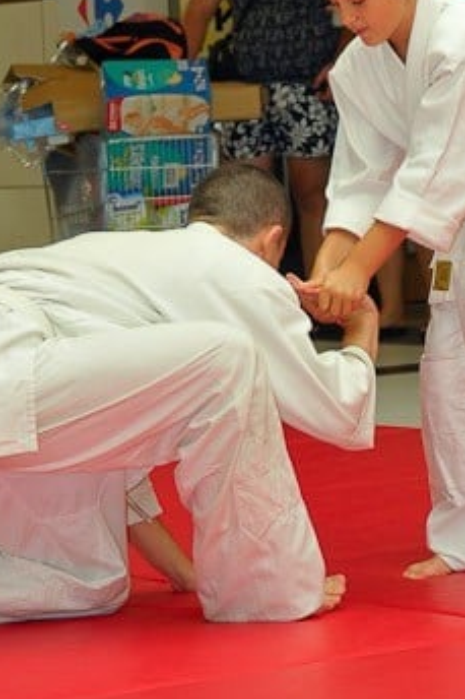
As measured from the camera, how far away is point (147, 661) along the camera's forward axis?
3719 mm

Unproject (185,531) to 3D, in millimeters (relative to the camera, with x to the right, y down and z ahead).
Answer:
(-99, 383, 5063)

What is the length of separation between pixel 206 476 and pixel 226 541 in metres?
0.12

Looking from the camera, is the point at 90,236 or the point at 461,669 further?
the point at 90,236

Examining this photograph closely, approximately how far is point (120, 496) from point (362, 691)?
820 mm

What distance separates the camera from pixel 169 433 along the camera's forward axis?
3906 mm

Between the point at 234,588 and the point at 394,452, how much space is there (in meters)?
2.14

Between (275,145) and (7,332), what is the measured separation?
4330mm

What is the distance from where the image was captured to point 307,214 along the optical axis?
27.2 feet

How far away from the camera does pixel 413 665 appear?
3569mm

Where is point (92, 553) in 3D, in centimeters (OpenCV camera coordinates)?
(-24, 35, 408)

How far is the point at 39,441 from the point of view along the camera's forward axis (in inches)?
152

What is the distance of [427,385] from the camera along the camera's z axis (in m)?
4.51

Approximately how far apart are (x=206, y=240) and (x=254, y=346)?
224 millimetres

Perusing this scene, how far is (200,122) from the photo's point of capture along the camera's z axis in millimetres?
7286

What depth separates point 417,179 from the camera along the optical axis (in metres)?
4.20

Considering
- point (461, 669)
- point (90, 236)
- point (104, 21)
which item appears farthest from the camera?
point (104, 21)

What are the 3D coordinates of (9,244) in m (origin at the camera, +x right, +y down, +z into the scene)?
(-1.05, -0.49, 11.22)

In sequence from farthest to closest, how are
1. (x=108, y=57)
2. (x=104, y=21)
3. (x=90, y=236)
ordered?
(x=104, y=21) → (x=108, y=57) → (x=90, y=236)

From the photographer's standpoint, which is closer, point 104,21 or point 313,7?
point 313,7

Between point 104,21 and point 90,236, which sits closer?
point 90,236

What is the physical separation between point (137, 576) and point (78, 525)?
571 millimetres

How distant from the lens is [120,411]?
3851mm
